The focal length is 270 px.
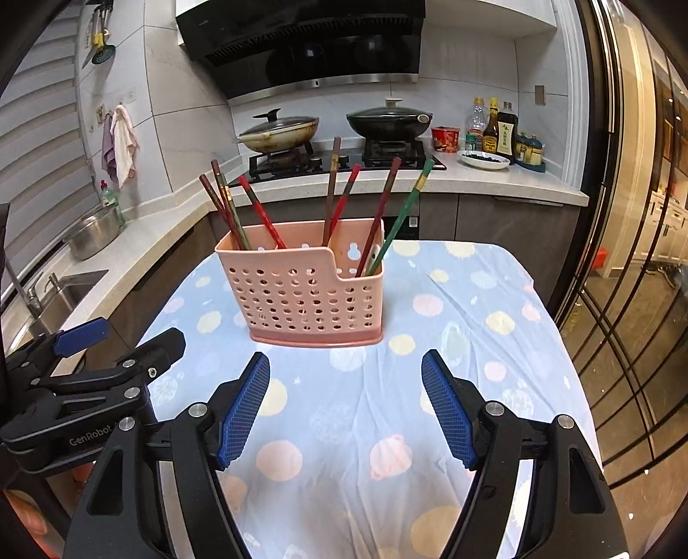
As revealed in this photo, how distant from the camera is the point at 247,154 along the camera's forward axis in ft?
3.930

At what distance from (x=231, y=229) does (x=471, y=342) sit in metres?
0.339

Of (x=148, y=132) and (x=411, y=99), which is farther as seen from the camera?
(x=411, y=99)

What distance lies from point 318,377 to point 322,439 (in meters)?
0.080

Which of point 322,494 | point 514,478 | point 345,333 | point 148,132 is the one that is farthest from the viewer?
point 148,132

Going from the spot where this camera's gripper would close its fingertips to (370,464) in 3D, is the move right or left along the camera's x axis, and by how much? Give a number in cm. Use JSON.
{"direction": "right", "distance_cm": 2.3}

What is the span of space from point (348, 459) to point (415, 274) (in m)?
0.311

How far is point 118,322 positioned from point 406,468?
24.36 inches

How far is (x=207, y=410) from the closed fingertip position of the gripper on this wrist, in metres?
0.073

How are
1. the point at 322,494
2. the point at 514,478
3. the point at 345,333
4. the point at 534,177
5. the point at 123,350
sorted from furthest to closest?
the point at 534,177, the point at 123,350, the point at 345,333, the point at 322,494, the point at 514,478

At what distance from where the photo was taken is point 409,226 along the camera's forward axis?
78.6 cm

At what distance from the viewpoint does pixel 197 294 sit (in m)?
0.455

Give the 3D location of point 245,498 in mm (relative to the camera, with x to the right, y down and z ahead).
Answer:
(-99, 206, 189)

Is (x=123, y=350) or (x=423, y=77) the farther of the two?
(x=423, y=77)

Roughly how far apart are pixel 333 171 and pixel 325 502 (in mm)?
331

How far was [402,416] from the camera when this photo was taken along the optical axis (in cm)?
25.5

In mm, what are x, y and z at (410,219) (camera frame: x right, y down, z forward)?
(194, -212, 770)

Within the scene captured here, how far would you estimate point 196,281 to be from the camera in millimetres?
488

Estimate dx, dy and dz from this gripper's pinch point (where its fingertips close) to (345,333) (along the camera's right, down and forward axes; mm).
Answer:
(-1, 19, 200)

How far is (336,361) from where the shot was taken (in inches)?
12.67

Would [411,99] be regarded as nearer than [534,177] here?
No

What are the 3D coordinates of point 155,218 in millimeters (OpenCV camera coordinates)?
(-667, -249, 736)

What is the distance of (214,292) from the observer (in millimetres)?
453

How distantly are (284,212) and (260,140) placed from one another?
12.25 inches

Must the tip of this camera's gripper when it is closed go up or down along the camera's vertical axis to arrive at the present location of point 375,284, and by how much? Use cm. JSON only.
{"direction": "up", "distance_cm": 4.2}

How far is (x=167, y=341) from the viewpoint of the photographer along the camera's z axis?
120 mm

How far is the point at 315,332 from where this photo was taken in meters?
0.328
